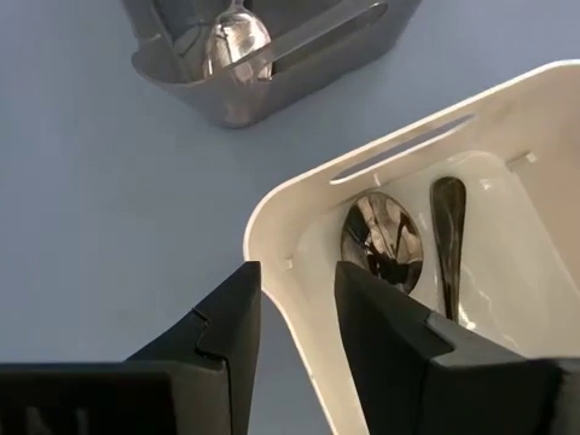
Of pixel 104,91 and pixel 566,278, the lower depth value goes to pixel 566,278.
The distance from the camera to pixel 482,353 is 6.4 cm.
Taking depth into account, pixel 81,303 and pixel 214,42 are 16.5 cm apart.
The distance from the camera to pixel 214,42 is 21.6 cm.
